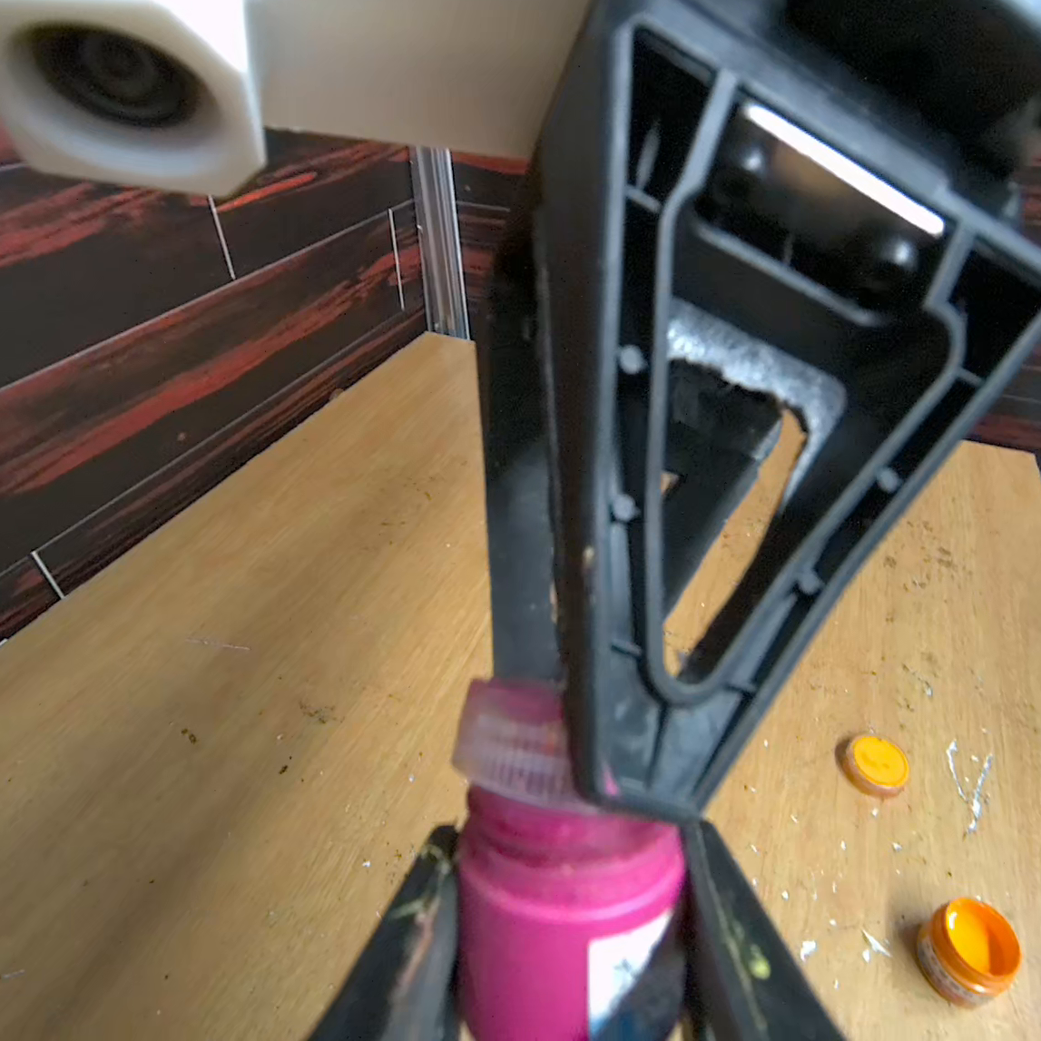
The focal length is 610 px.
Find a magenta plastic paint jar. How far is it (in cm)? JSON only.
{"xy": [572, 876], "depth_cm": 7.1}
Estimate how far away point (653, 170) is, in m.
0.071
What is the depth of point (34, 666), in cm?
40.7
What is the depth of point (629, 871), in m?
0.072
